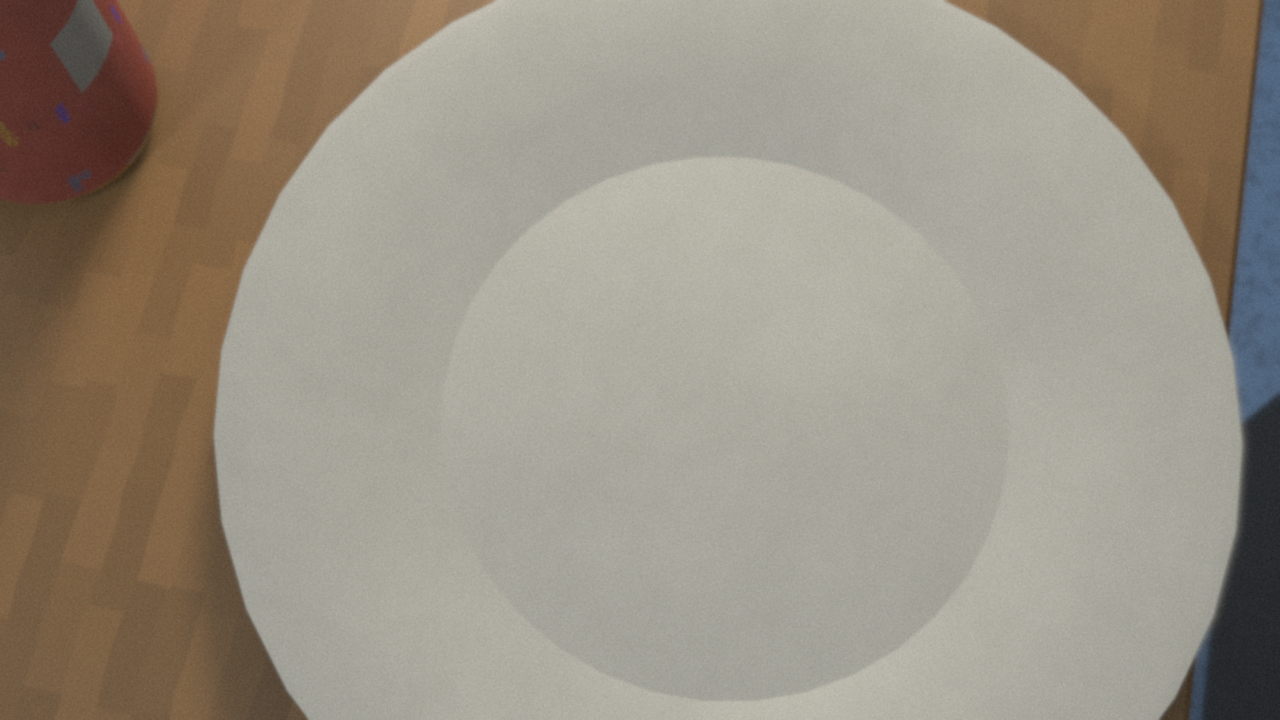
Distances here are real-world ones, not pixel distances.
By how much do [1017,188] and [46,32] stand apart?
8.57 inches

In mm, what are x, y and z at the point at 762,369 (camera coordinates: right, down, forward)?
(28, 2, 391)

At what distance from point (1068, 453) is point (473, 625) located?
0.138 m

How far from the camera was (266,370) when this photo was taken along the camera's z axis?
378 millimetres

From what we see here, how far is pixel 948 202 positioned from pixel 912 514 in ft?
0.248

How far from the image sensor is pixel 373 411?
0.382 m

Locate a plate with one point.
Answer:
[727,381]

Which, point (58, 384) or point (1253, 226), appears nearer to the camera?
point (58, 384)

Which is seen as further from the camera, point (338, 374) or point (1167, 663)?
point (338, 374)

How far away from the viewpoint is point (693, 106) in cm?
40.8

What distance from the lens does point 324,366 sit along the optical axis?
382 mm

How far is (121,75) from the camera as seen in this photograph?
38.4 cm

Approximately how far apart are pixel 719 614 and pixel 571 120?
0.401 feet

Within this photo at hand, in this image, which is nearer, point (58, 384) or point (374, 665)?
point (374, 665)

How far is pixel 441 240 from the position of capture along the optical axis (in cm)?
39.6

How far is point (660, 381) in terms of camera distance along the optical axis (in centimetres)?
39.0

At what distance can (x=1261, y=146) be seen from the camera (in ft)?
4.496

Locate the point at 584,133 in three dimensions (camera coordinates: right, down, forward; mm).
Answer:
(-13, -54, 405)
